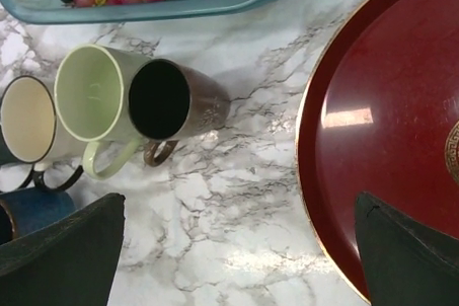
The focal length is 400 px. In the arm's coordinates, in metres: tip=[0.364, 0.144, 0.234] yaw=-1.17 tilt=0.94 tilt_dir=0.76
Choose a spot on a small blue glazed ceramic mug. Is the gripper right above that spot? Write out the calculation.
Small blue glazed ceramic mug: at (11, 215)
Spot straight below the gripper: (356, 170)
Offset right in the picture ≈ -0.314 m
Offset up in the picture ≈ -0.043 m
Picture right, in the arm's axes = (cos(yaw), sin(yaw)) = (cos(-1.17), sin(-1.17)) = (0.390, -0.921)
Picture up, in the arm's axes = (-sin(yaw), cos(yaw)) = (0.921, 0.390)
Move = offset right * picture right + offset up * picture up = -0.314 * (0.390, -0.921) + (-0.043) * (0.921, 0.390) = (-0.162, 0.272) m
Target = tip + move = (0.364, 0.144) + (-0.162, 0.272) = (0.202, 0.416) m
Distance to move = sqrt((-0.162)^2 + 0.272^2) = 0.317 m
Lined up (within 0.02 m)? 0.317 >= 0.02, so no
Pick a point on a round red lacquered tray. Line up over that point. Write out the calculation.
Round red lacquered tray: at (435, 112)
Spot straight below the gripper: (356, 170)
Offset right in the picture ≈ 0.062 m
Offset up in the picture ≈ 0.046 m
Picture right, in the arm's axes = (cos(yaw), sin(yaw)) = (cos(-1.17), sin(-1.17)) = (0.390, -0.921)
Picture up, in the arm's axes = (-sin(yaw), cos(yaw)) = (0.921, 0.390)
Move = offset right * picture right + offset up * picture up = 0.062 * (0.390, -0.921) + 0.046 * (0.921, 0.390) = (0.067, -0.039) m
Target = tip + move = (0.364, 0.144) + (0.067, -0.039) = (0.431, 0.105) m
Distance to move = sqrt(0.067^2 + (-0.039)^2) = 0.078 m
Lined up to begin with (within 0.02 m)? 0.078 >= 0.02, so no
